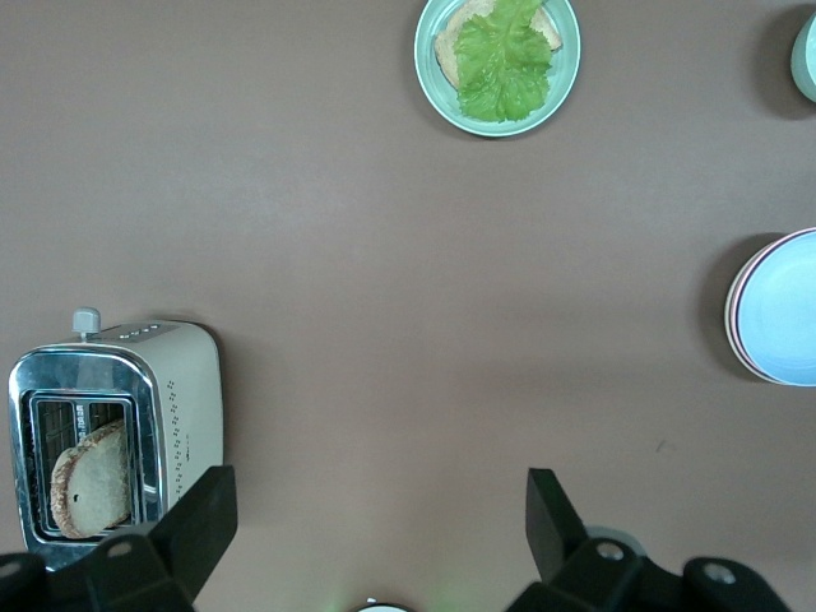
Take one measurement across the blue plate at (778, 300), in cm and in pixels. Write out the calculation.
True size ≈ 17.2 cm
Edges: (775, 246), (775, 380)
Apparent size = 380 − 246 = 134 px
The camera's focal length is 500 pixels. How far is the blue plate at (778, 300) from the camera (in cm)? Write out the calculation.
Depth = focal length × true size / apparent size = 500 × 17.2 / 134 = 64.2 cm
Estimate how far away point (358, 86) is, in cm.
61.6
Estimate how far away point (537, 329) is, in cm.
65.7
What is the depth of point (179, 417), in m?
0.543
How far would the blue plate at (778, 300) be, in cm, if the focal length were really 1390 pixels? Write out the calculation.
Depth = focal length × true size / apparent size = 1390 × 17.2 / 134 = 178.4 cm
